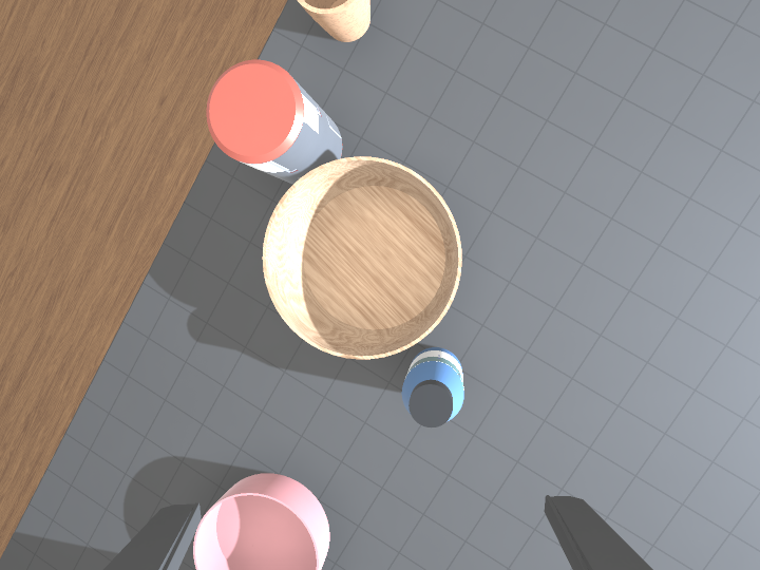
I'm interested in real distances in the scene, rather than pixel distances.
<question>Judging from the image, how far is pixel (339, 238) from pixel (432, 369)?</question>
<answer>Approx. 14.6 cm.</answer>
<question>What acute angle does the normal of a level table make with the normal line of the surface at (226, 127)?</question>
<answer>Approx. 0 degrees.</answer>
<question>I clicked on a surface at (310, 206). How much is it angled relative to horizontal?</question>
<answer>Approx. 75 degrees.</answer>
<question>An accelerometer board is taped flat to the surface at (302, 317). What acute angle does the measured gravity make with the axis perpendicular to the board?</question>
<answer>Approx. 83 degrees.</answer>
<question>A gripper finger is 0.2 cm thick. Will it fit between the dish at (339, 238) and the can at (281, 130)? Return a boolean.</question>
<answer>True</answer>
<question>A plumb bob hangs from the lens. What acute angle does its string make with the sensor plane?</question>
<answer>Approx. 81 degrees.</answer>
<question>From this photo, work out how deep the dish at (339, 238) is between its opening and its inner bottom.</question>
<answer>Approx. 6.3 cm.</answer>
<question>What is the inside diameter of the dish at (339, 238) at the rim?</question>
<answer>Approx. 14.5 cm.</answer>
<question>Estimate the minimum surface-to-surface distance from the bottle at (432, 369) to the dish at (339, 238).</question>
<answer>Approx. 1.5 cm.</answer>
